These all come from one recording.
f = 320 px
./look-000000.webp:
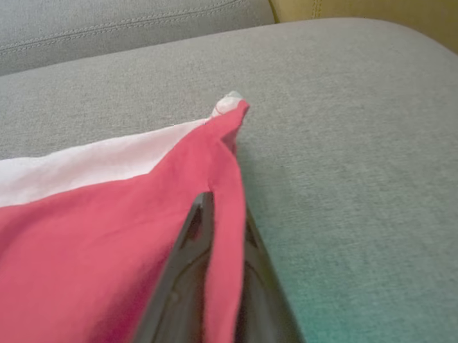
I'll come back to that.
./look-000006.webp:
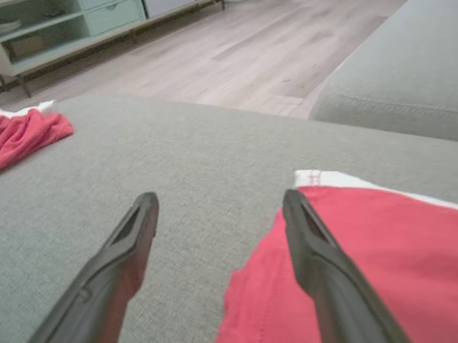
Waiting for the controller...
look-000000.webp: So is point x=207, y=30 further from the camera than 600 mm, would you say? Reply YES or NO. NO
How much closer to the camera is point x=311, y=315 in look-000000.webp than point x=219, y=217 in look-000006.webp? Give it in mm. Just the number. 112
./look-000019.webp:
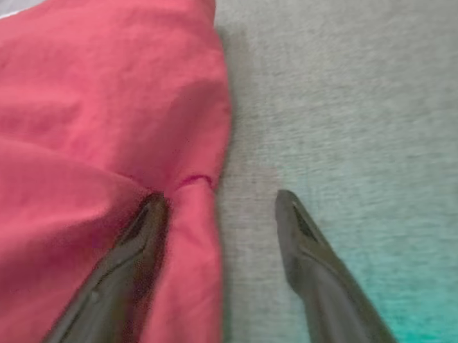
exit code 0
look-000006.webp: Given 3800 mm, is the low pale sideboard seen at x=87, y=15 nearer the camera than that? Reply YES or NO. YES
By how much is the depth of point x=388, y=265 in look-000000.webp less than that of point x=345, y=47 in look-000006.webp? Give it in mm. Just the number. 1496
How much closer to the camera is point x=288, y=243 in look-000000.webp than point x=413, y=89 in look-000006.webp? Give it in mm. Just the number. 302
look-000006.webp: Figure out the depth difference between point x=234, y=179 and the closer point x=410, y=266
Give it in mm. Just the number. 143
